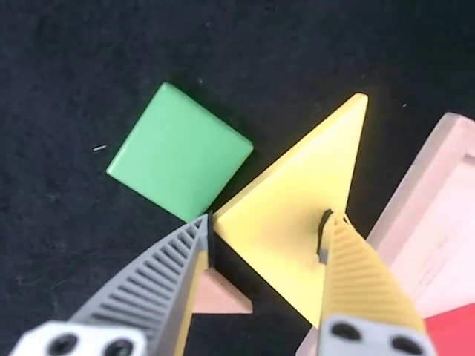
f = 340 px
1. Which would the camera see as farther away: the green square seen at (x=181, y=151) or the small tan triangle seen at (x=221, y=296)?
[a] the small tan triangle
[b] the green square
[a]
2. How far away does the yellow triangle seen at (x=297, y=214) sit from the point where this was shot?
[a] 12 centimeters
[b] 8 centimeters
[a]
3. Compute the norm of the vector from the yellow triangle seen at (x=297, y=214) to the small tan triangle seen at (x=221, y=296).
[a] 8 centimeters
[b] 2 centimeters
[c] 4 centimeters
[d] 1 centimeter
[c]
4. How wide is the green square seen at (x=181, y=151), for grasping purposes?
[a] 2 centimeters
[b] 4 centimeters
[b]
